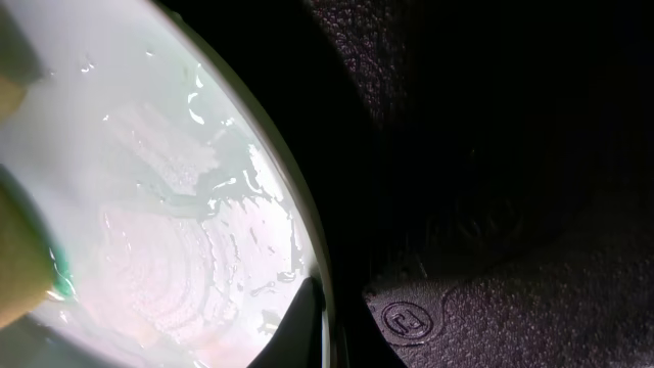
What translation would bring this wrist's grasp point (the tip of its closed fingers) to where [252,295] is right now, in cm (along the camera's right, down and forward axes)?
(-2.3, 0.3, 1.5)

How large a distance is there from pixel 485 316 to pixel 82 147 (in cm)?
13.2

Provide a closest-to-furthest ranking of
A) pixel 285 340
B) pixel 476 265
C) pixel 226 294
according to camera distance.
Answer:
pixel 285 340 → pixel 476 265 → pixel 226 294

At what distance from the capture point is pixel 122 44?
0.085m

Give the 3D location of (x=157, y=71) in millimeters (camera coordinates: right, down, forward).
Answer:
(-43, -29, 86)

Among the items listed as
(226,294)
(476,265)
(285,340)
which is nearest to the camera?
(285,340)

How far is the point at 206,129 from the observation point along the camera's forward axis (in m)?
0.089

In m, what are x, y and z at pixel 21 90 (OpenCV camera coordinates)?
(-0.095, -0.029, 0.103)

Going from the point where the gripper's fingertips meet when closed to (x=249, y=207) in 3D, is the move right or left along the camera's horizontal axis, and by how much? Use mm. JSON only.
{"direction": "left", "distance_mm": 21}

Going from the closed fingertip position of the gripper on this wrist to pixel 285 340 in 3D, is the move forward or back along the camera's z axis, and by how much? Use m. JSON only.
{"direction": "back", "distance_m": 0.034}

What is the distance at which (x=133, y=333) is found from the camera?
14.0 cm

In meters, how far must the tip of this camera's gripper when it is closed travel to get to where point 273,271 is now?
0.019

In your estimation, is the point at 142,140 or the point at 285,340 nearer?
the point at 285,340

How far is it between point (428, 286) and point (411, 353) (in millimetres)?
28

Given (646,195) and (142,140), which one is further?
(142,140)

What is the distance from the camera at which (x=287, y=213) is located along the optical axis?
0.093 m

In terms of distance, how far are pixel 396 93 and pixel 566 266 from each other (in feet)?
0.189

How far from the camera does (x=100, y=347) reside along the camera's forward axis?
0.150m

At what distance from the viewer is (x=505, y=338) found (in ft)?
0.302

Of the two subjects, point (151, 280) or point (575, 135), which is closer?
point (575, 135)

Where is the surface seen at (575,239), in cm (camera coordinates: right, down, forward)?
(5.7, 1.3, 7.4)

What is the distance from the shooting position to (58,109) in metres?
0.102

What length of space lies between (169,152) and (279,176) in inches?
1.37

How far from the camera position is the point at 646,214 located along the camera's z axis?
6.8 cm

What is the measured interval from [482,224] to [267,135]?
0.187 feet

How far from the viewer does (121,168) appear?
104 mm

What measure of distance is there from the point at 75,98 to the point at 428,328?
4.96 inches
